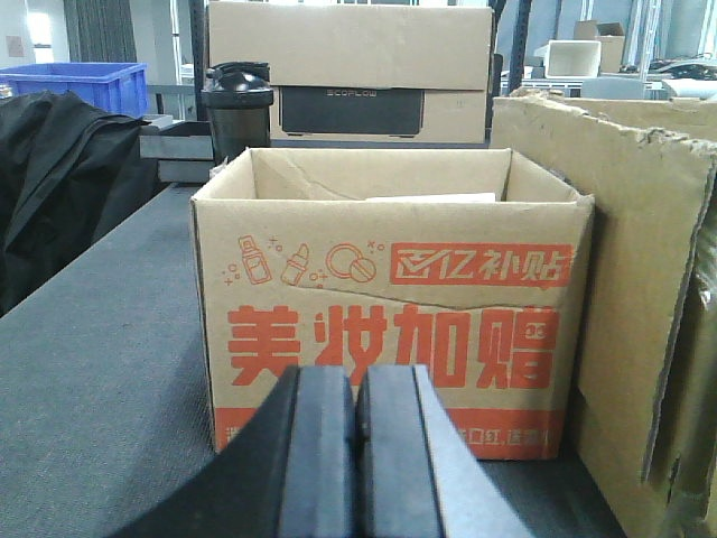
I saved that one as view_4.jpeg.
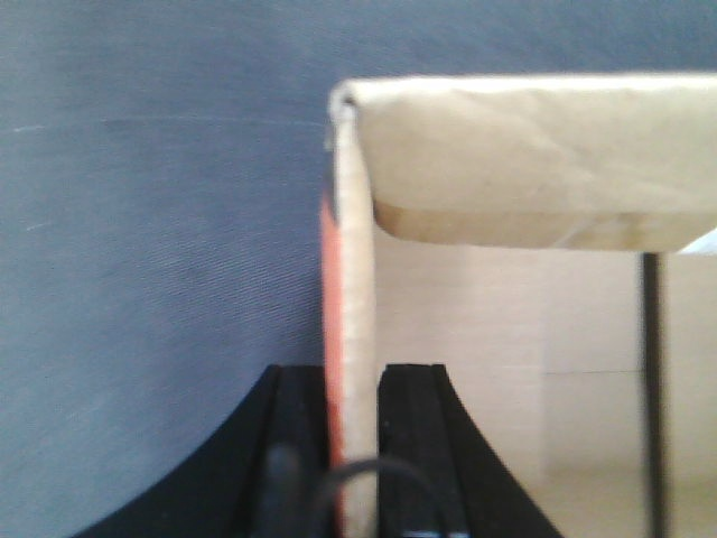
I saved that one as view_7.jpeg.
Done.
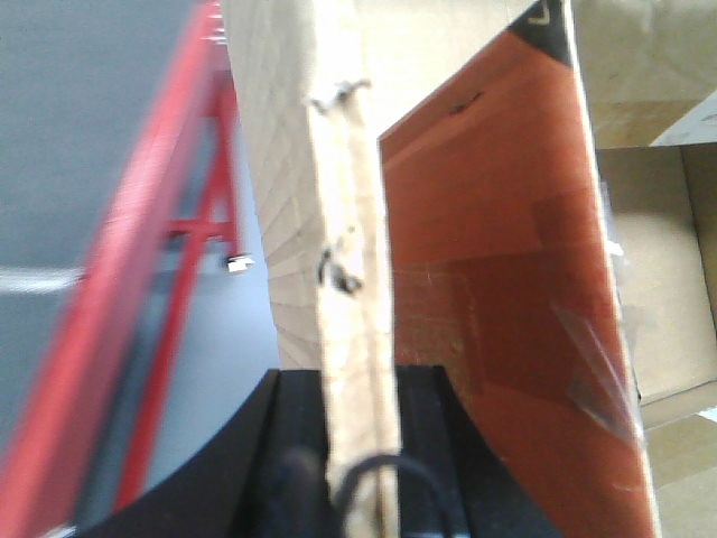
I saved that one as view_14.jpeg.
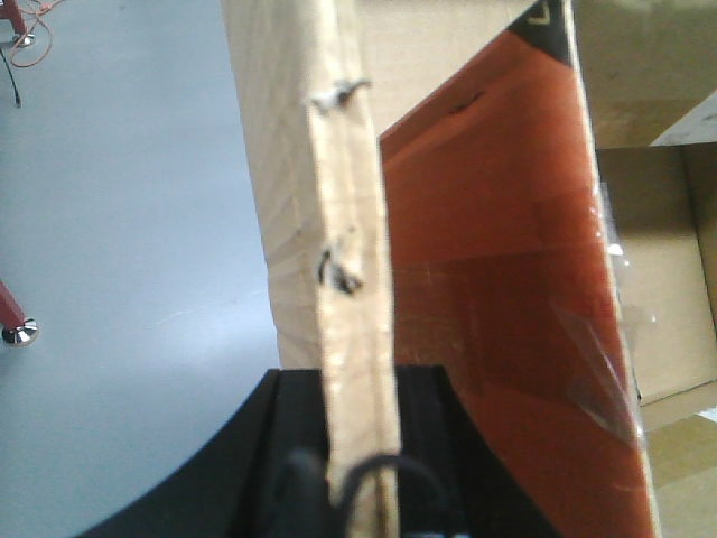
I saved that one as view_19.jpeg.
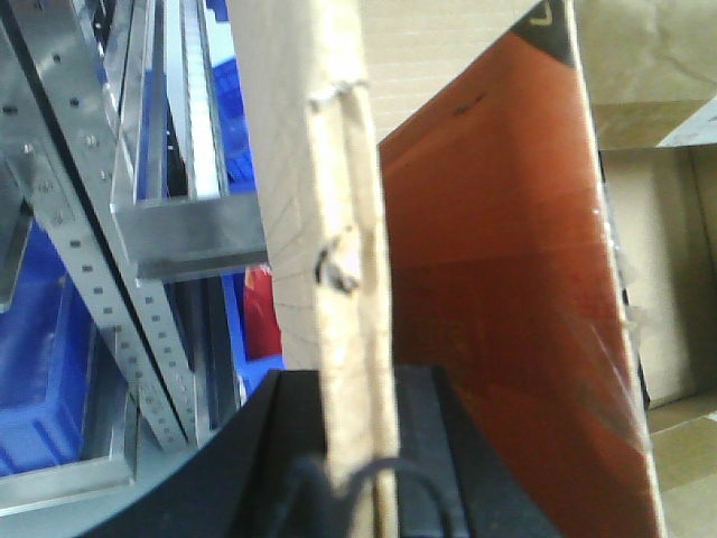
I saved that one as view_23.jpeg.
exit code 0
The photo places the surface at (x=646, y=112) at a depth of 274 millimetres.
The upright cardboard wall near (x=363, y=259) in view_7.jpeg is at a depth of 94 millimetres.
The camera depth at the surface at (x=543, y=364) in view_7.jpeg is 274 millimetres.
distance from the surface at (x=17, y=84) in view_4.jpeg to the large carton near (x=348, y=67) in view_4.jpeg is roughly 777 millimetres
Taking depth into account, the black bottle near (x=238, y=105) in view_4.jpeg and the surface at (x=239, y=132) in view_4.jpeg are 33 millimetres apart.
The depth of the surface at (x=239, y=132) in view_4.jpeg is 692 millimetres.
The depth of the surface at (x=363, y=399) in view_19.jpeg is 92 millimetres.
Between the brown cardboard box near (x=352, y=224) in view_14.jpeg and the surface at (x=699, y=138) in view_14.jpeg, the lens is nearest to the brown cardboard box near (x=352, y=224) in view_14.jpeg.
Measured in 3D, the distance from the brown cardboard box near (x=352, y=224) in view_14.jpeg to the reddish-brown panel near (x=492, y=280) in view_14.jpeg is 104 millimetres.
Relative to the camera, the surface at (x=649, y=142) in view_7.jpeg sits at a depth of 125 millimetres.
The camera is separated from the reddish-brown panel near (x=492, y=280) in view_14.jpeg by 178 millimetres.
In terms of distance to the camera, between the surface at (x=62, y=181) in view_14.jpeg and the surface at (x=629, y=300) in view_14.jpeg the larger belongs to the surface at (x=62, y=181) in view_14.jpeg.
